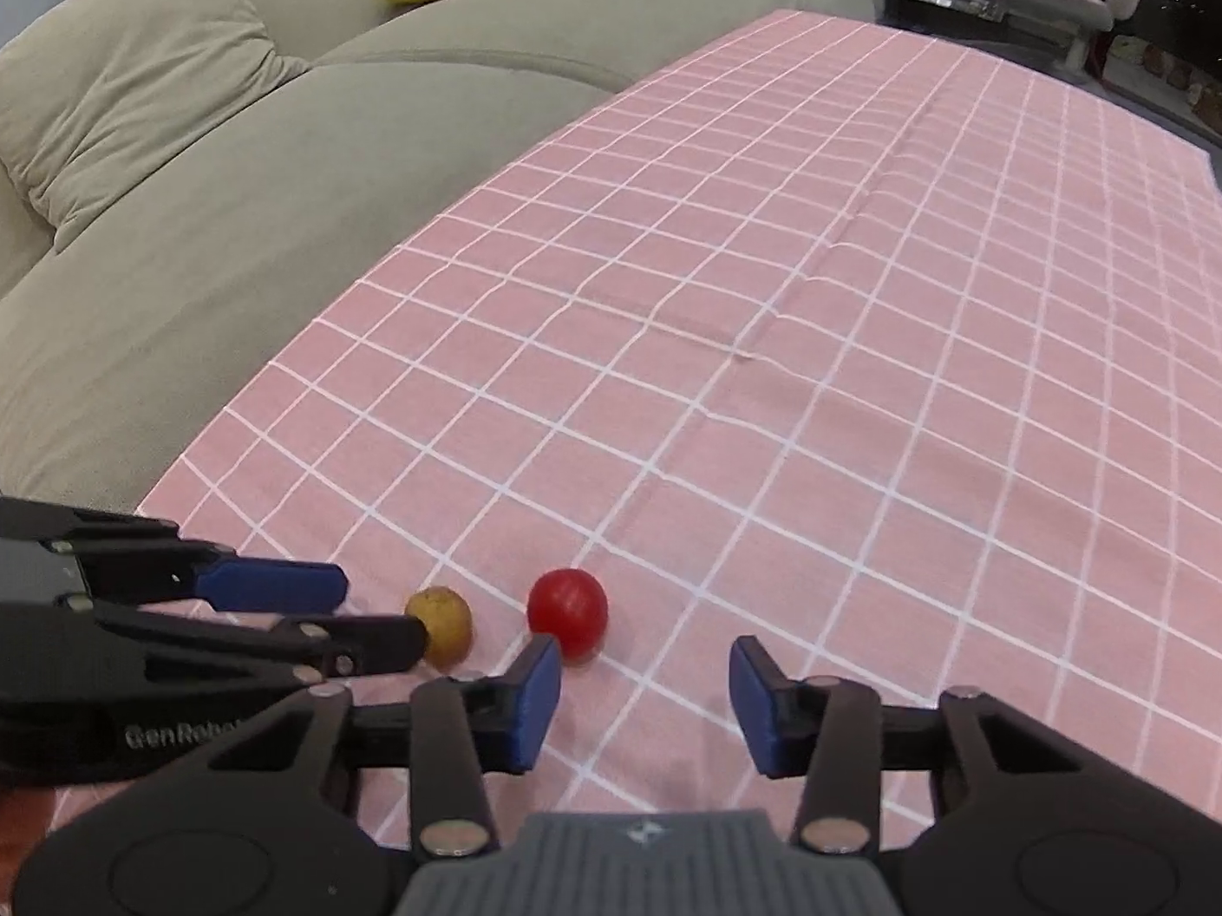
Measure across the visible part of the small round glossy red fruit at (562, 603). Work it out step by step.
Physical size ≈ 2.9 cm
Opposite edges: (536, 582), (602, 636)
Size in pixels = sqrt((602 - 536)^2 + (636 - 582)^2) = 85 px
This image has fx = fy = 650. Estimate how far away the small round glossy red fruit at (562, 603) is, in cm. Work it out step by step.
Distance from the camera = focal length * physical size / size in pixels = 650 * 2.9 / 85 = 22.2 cm
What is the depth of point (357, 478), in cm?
27.5
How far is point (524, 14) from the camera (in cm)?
69.9
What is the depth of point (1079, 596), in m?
0.22
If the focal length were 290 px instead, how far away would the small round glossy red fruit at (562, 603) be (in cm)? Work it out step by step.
Distance from the camera = focal length * physical size / size in pixels = 290 * 2.9 / 85 = 9.9 cm
